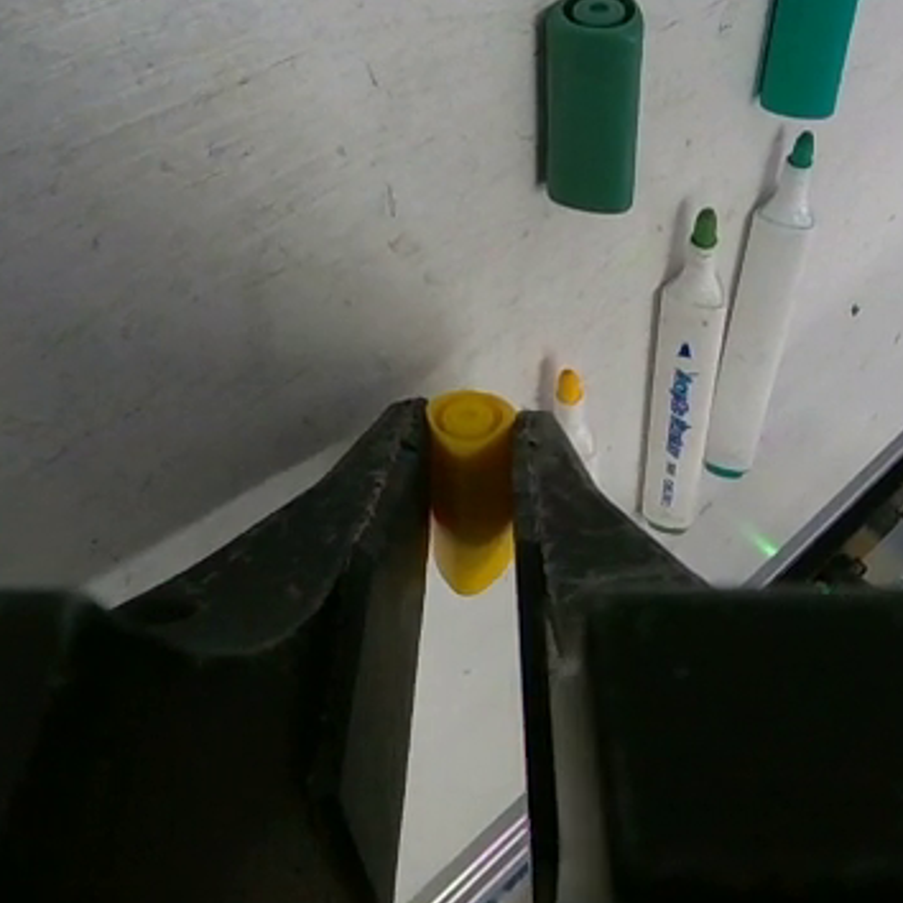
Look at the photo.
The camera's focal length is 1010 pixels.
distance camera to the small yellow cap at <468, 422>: 142 mm
